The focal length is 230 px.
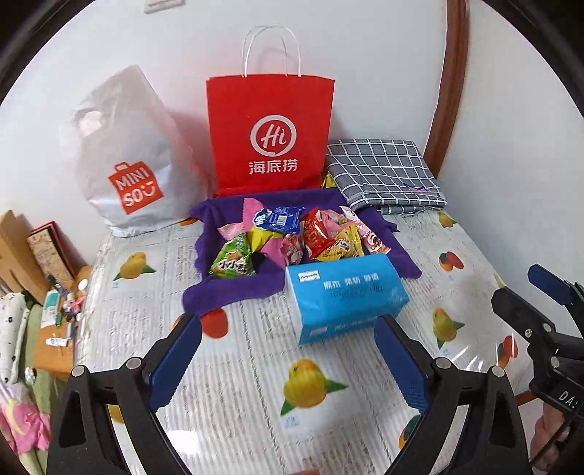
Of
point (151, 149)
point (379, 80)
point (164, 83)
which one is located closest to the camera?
point (151, 149)

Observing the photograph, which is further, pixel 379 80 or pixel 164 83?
pixel 379 80

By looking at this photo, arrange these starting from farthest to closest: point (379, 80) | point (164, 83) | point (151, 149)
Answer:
point (379, 80), point (164, 83), point (151, 149)

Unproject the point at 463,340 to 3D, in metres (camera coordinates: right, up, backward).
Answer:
(0.295, -0.145, -0.269)

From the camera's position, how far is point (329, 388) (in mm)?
236

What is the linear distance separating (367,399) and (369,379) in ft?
0.09

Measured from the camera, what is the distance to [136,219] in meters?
0.36

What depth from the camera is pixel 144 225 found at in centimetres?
39.3

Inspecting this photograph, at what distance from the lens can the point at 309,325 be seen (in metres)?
0.24

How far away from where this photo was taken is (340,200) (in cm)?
46.8

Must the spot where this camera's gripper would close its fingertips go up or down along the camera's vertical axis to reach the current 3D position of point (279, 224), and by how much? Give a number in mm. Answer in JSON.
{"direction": "up", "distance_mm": 76}

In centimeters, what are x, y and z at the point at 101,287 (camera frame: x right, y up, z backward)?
(-34.0, -6.0, -30.1)

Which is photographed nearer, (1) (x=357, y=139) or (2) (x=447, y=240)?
(2) (x=447, y=240)

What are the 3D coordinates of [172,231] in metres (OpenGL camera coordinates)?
(-0.230, 0.045, -0.406)

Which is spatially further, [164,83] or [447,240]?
[447,240]

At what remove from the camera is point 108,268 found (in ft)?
1.09

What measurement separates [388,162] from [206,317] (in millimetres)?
573

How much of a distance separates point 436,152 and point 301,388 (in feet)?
2.63

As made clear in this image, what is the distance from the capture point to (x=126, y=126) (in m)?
0.23

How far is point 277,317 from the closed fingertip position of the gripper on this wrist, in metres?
0.18

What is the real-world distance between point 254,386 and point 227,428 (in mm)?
65

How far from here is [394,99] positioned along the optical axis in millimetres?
475

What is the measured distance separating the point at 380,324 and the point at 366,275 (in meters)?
0.19

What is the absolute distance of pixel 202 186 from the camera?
42.3 centimetres

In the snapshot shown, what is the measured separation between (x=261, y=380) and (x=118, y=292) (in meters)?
0.28

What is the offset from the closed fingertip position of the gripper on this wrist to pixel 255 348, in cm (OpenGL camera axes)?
(-4.2, -8.7, -14.0)

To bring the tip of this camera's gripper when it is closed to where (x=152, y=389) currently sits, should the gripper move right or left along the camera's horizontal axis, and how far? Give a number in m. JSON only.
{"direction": "left", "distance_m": 0.048}
